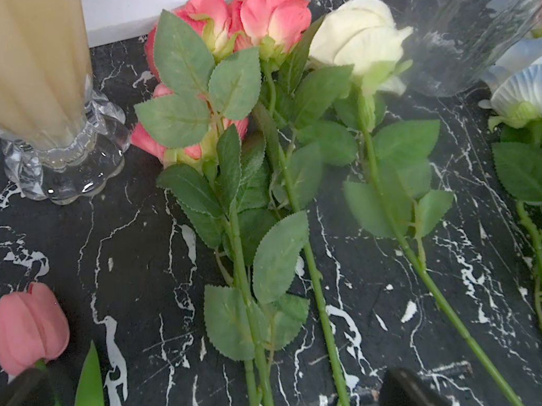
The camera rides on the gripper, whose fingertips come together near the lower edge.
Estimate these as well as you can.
Left or right of the gripper: the pink tulip? Left
How far does the TCP still need to travel forward to reach the level of the pink tulip? 2.9 inches
